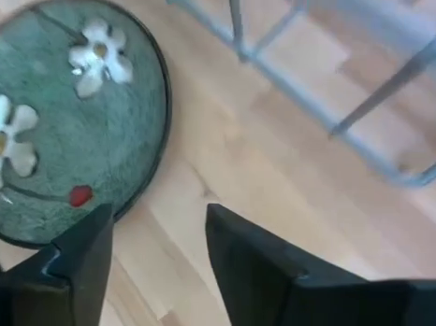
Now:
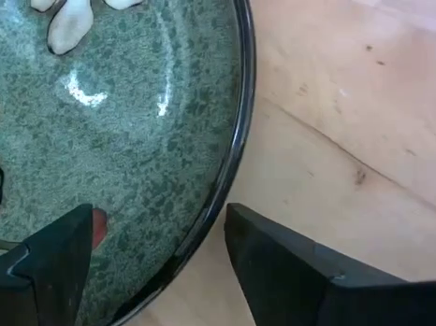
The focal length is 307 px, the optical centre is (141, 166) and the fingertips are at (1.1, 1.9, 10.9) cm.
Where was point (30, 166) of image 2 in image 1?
[54, 156]
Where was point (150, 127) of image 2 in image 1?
[119, 152]
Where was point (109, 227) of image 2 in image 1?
[93, 196]
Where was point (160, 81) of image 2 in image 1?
[129, 129]
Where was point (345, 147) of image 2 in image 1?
[203, 180]
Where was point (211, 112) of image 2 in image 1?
[146, 154]
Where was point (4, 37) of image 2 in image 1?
[49, 76]
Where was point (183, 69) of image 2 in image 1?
[140, 127]
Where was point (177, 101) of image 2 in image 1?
[134, 142]
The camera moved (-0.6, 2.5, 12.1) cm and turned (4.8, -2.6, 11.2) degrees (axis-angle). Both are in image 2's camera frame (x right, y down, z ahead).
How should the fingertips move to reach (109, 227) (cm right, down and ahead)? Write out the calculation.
Match in image 1: (93, 196)
Lens distortion: small
With the camera's turn undone = (93, 196) rotated by (-4.8, 2.6, -11.2) degrees = (116, 229)
Disparity in x = 116 - 109 = 7 px, too small to triangulate
Estimated depth: about 11.9 cm
Right of the camera = (x - centre x) * depth / focal length = (109 - 141) * 11.9 / 307 = -1.2 cm
Down from the camera = (y - centre y) * depth / focal length = (227 - 166) * 11.9 / 307 = 2.4 cm
Offset = (right, down, depth) - fingertips = (-1.2, 2.4, 11.9) - (1.1, 1.9, 10.9) = (-2.3, 0.5, 1.0) cm
If I closed now, would that point be between the fingertips? maybe
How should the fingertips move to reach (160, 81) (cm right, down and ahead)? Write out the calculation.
Match in image 1: (129, 129)
Lens distortion: small
With the camera's turn undone = (129, 129) rotated by (-4.8, 2.6, -11.2) degrees = (138, 156)
Disparity in y = 156 - 81 = 75 px
Pixels from centre = 156 - 166 = -10 px
Depth = (focal length * move down - pixels from centre * move ahead) / disparity = (307 * 2.5 - (-10) * 12.1) / 75 = (767.5 - (-121)) / 75 = 888.5 / 75 = 11.8 cm
Right of the camera = (x - centre x) * depth / focal length = (160 - 141) * 11.8 / 307 = 0.7 cm
Down from the camera = (y - centre y) * depth / focal length = (81 - 166) * 11.8 / 307 = -3.3 cm
Offset = (right, down, depth) - fingertips = (0.7, -3.3, 11.8) - (1.1, 1.9, 10.9) = (-0.4, -5.2, 0.9) cm
If I closed now, would that point be between the fingertips? no
